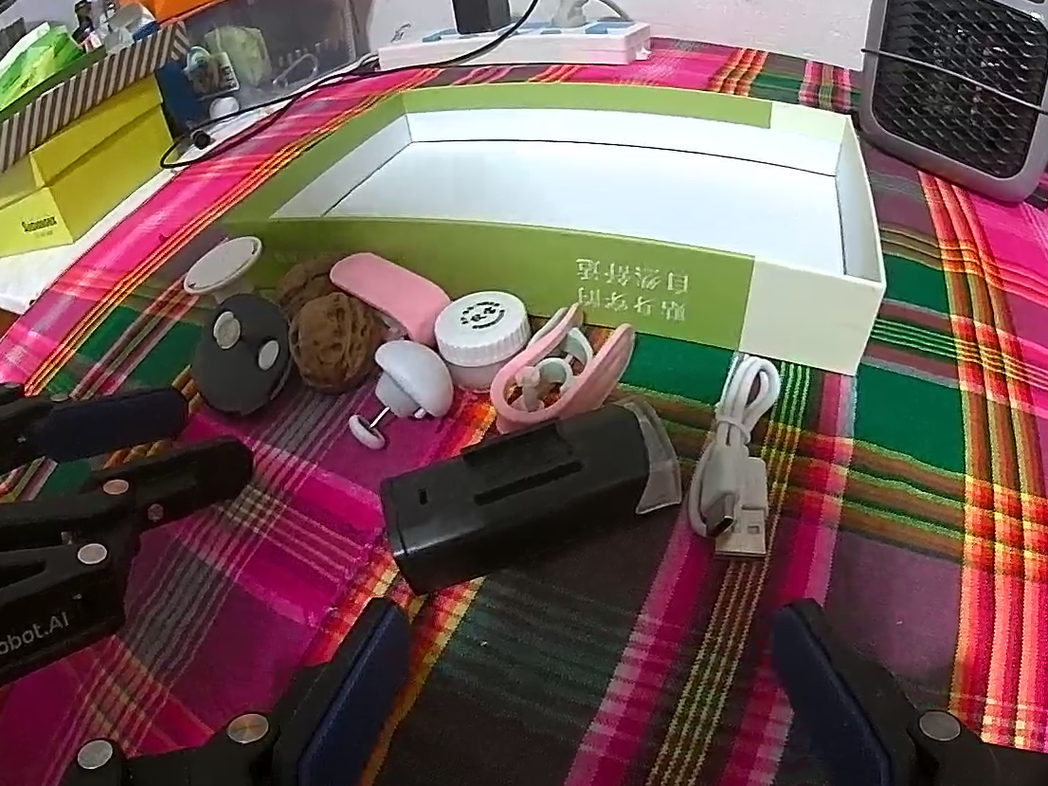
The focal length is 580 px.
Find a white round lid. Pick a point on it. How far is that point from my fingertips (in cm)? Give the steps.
Where the fingertips would meet: at (592, 618), depth ~ 12.9 cm
White round lid: at (483, 327), depth ~ 15.8 cm
Ahead = object depth - fingertip depth = 15.8 - 12.9 = 2.9 cm
Right of the fingertips ~ -3.0 cm
Down from the fingertips ~ -7.3 cm
Distance = sqrt(ahead**2 + right**2 + down**2) = sqrt(2.9**2 + (-3.0)**2 + (-7.3)**2) = 8.4 cm
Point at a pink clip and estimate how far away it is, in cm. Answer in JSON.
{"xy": [556, 357], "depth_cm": 15.7}
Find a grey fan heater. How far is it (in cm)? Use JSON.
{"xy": [967, 49], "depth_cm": 19.6}
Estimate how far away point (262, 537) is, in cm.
14.3
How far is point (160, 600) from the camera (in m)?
0.131
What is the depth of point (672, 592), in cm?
12.9
